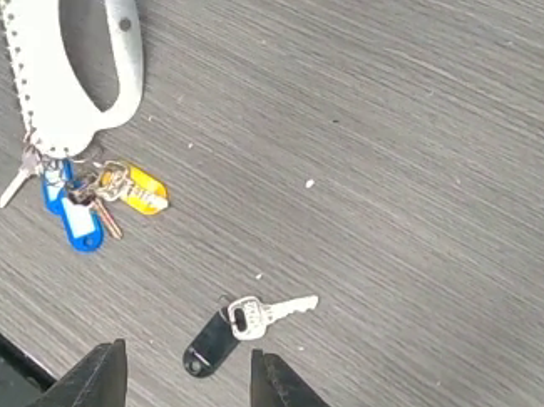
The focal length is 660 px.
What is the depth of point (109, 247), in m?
0.42
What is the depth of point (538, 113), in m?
0.35
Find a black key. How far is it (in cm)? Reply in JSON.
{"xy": [211, 342], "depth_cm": 39.0}
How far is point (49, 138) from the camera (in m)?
0.42
